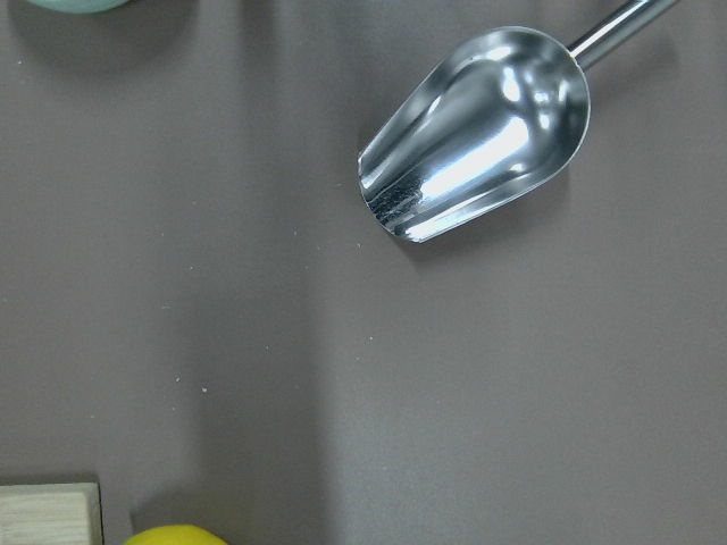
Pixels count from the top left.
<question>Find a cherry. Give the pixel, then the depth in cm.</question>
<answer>Not in this picture</answer>
